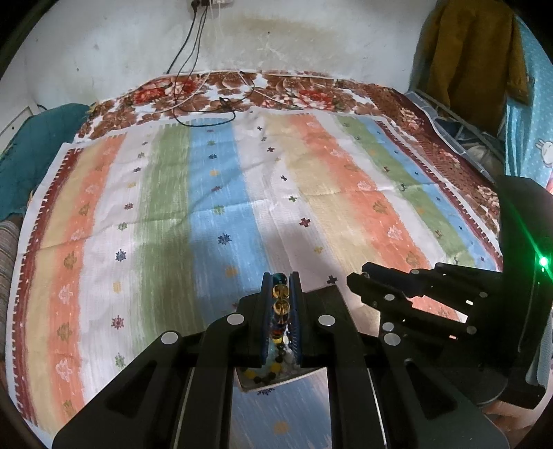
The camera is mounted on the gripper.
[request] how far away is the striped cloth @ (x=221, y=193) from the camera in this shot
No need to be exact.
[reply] 15in.
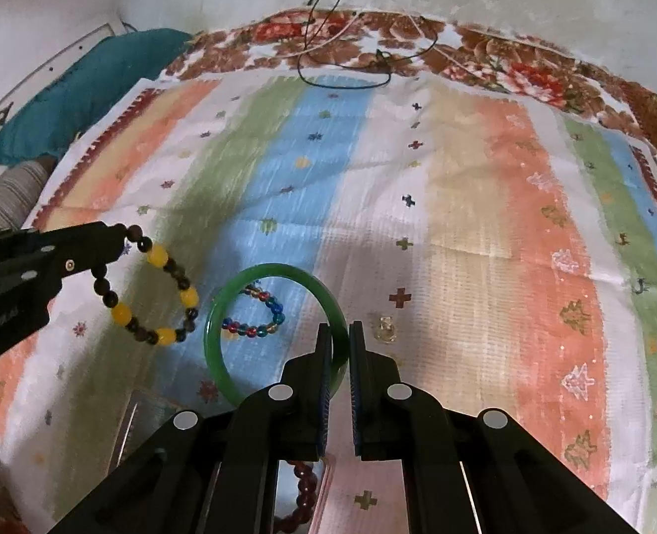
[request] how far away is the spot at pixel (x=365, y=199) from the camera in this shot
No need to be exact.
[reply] 13in.
